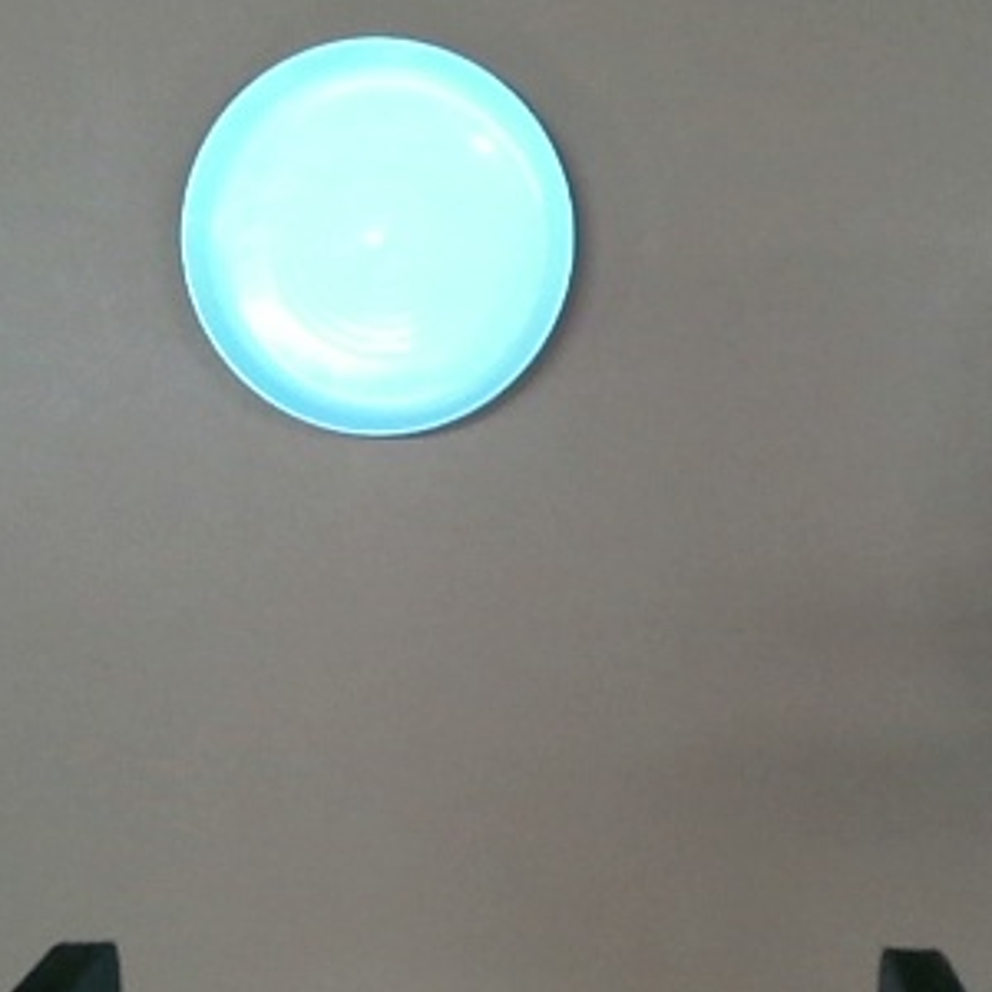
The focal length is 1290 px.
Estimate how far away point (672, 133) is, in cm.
61.8
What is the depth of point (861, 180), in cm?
62.0
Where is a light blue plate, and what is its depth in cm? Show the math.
Position in the image: (375, 223)
Opposite edges: (378, 38), (378, 434)
Size in pixels = 434 - 38 = 396 px
Physical size ≈ 18.6 cm
Distance from the camera = focal length × physical size / size in pixels = 1290 × 18.6 / 396 = 60.6 cm
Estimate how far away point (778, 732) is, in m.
0.638
